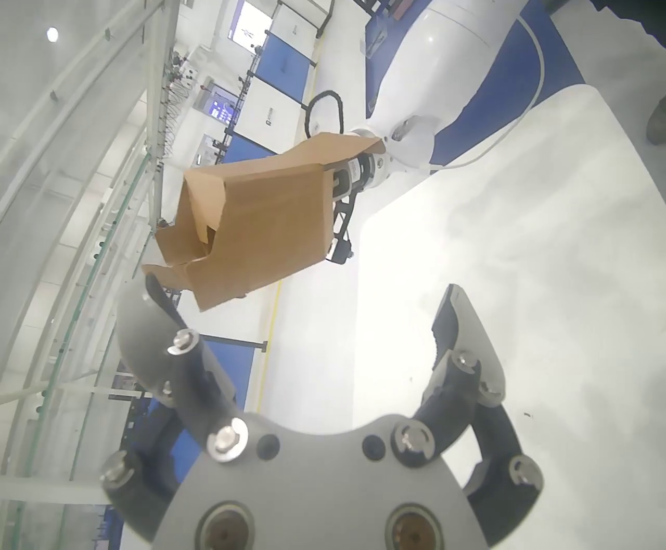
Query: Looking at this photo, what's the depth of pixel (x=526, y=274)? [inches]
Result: The depth is 15.1 inches.
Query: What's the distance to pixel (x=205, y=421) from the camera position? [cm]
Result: That's 6.4 centimetres.
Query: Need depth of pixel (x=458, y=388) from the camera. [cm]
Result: Pixel (x=458, y=388) sits about 7.3 centimetres away.
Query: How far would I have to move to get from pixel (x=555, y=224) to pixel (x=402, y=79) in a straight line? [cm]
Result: I'd say 31.7 centimetres.
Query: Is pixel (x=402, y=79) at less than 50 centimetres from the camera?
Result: yes
